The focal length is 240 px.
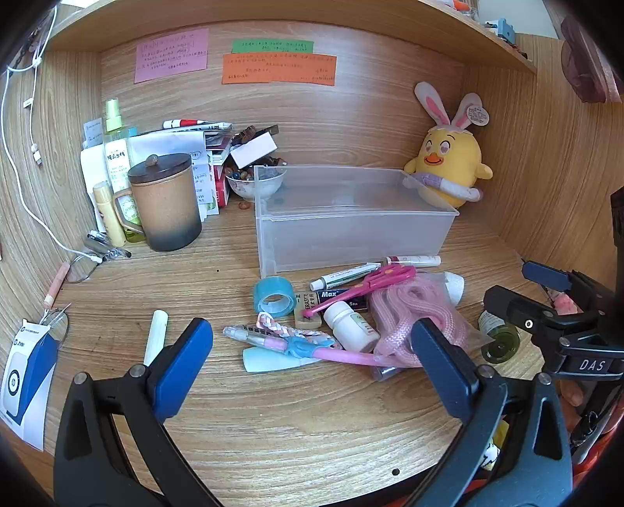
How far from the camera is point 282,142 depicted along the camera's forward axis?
42.5 cm

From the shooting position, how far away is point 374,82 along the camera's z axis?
379 millimetres

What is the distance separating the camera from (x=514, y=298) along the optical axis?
104 mm

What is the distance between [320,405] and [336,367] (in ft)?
0.120

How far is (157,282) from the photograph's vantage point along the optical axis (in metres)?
0.240

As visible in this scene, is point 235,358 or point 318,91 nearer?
point 235,358

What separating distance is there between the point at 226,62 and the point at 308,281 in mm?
396

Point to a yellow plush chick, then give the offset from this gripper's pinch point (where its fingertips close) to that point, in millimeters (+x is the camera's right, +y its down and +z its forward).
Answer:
(449, 164), offset (255, -198, 242)

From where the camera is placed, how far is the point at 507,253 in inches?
13.31

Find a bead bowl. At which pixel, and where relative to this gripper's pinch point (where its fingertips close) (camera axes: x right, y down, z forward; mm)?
(243, 188), offset (-109, -137, 233)

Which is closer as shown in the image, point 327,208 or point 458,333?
point 458,333

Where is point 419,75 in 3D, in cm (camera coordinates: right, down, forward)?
(23.0, -38.0, 37.3)

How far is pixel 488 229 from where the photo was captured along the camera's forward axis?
0.403m

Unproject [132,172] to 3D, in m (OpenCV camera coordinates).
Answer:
(-0.219, -0.097, 0.219)

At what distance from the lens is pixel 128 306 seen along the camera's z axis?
20.4 cm

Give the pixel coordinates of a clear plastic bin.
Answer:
(351, 222)

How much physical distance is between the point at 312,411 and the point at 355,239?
7.08 inches

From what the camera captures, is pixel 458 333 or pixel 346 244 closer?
pixel 458 333

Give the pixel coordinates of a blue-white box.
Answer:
[23,374]

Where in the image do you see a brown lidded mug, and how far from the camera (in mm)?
(166,201), 242 mm

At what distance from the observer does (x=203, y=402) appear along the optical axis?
144 millimetres

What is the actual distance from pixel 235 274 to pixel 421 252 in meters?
0.242

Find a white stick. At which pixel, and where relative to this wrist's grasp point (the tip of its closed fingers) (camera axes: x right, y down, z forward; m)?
(156, 335), offset (-0.138, 0.040, 0.041)
